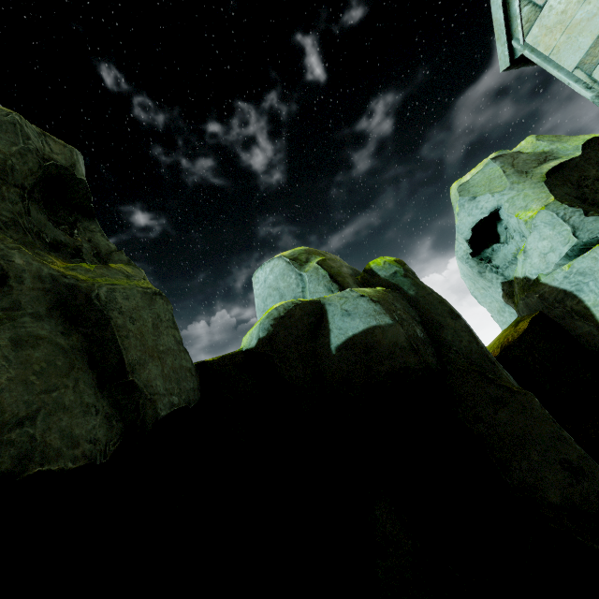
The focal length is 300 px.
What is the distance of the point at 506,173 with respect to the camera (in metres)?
6.12

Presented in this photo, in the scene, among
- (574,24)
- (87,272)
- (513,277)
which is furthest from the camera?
(513,277)

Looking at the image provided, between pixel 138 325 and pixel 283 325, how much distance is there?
194cm

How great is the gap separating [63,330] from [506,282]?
7.77 meters

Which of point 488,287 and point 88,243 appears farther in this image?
point 488,287

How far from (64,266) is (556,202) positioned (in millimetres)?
7104

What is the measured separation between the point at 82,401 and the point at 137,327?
2.98 ft

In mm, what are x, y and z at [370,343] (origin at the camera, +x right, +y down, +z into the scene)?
(934, 575, 3957)

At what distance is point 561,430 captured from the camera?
349 cm

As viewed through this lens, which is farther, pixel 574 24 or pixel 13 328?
pixel 574 24

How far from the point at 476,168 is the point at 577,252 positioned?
4151 mm

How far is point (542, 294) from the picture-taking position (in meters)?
5.03

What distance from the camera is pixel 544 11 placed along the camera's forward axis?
12.1ft

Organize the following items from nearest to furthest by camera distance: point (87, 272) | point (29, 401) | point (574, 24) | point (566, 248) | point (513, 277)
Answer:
point (29, 401), point (87, 272), point (574, 24), point (566, 248), point (513, 277)

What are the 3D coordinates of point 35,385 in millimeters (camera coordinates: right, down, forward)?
(-2005, 650, 2271)

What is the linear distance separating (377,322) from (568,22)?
4.16 meters

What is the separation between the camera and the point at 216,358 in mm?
4438

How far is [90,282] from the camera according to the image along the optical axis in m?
3.01

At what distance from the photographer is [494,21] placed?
413cm

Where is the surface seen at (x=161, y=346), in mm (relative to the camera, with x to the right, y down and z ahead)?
(-1612, 552, 3498)

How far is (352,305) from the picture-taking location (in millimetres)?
4273

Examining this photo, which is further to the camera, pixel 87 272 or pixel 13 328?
pixel 87 272

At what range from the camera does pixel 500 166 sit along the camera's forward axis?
6.34 metres
